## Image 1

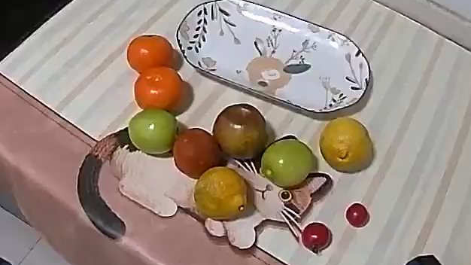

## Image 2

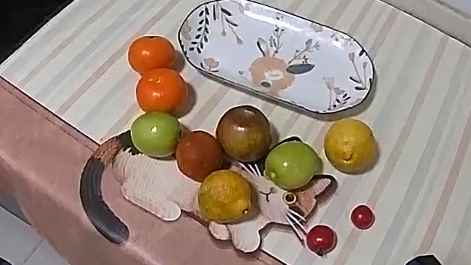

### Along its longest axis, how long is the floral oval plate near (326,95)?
0.283 m

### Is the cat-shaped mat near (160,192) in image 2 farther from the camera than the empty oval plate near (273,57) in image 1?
nope

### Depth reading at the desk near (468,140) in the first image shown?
0.586 m

